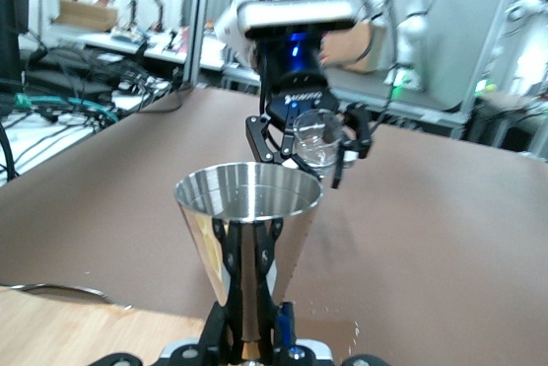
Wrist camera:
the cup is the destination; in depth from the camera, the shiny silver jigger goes farther
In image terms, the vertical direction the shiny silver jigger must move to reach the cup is up.
